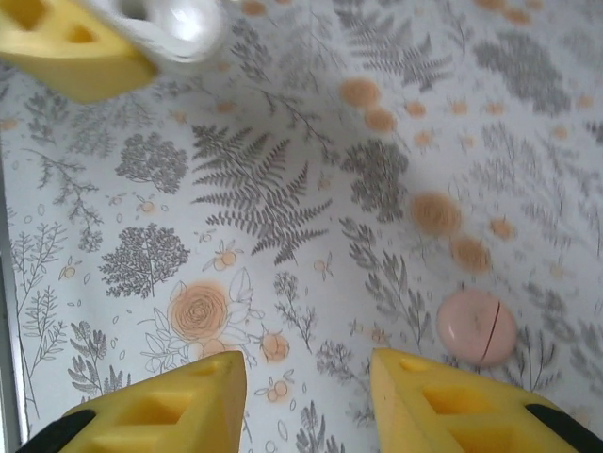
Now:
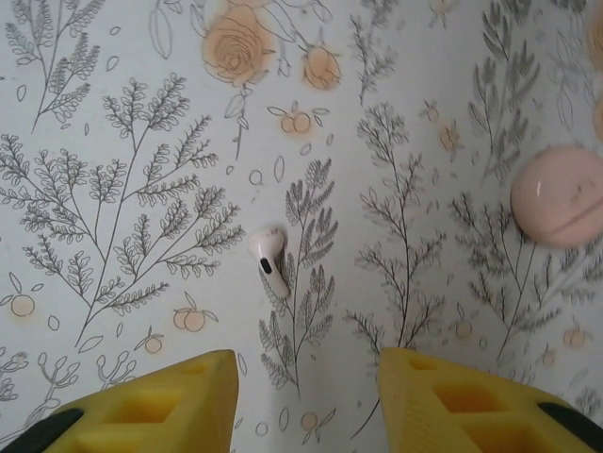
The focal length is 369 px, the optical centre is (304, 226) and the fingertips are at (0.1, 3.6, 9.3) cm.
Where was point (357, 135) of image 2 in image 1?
[320, 373]
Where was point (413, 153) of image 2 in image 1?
[362, 360]
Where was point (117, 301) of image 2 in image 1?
out of view
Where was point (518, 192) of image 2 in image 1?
[444, 340]
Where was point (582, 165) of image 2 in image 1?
[468, 301]
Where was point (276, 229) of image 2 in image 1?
out of view
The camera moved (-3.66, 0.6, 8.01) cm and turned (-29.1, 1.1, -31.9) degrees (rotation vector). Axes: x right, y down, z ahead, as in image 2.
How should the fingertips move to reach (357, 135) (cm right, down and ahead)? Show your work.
Same point in image 1: (320, 373)
Lens distortion: small
Without the rotation = (320, 373) rotated by (29.1, -1.1, 31.9) degrees = (287, 173)
Disparity in x = 287 - 357 = -70 px
Pixels from centre = 287 - 304 = -17 px
Depth = (focal length · move right - pixels from centre · move ahead) / disparity = (369 · (-3.66) - (-17) · 8.01) / (-70) = (-1350.54 - (-136.17)) / (-70) = -1214.37 / (-70) = 17.3 cm
Right of the camera = (x - centre x) · depth / focal length = (357 - 304) · 17.3 / 369 = 2.5 cm
Down from the camera = (y - centre y) · depth / focal length = (135 - 226) · 17.3 / 369 = -4.3 cm
Offset = (right, down, depth) - fingertips = (2.5, -4.3, 17.3) - (0.1, 3.6, 9.3) = (2.4, -7.9, 8.0) cm
Between the fingers? no
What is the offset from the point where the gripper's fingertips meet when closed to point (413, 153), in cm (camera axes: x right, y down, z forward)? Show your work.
Same point in image 1: (362, 360)
Lens distortion: small
Without the rotation = (362, 360) rotated by (29.1, -1.1, 31.9) degrees = (327, 184)
Disparity in x = 327 - 413 = -86 px
Pixels from centre = 327 - 304 = 23 px
Depth = (focal length · move right - pixels from centre · move ahead) / disparity = (369 · (-3.66) - 23 · 8.01) / (-86) = (-1350.54 - 184.23) / (-86) = -1534.77 / (-86) = 17.8 cm
Right of the camera = (x - centre x) · depth / focal length = (413 - 304) · 17.8 / 369 = 5.3 cm
Down from the camera = (y - centre y) · depth / focal length = (153 - 226) · 17.8 / 369 = -3.5 cm
Offset = (right, down, depth) - fingertips = (5.3, -3.5, 17.8) - (0.1, 3.6, 9.3) = (5.2, -7.1, 8.5) cm
Between the fingers? no
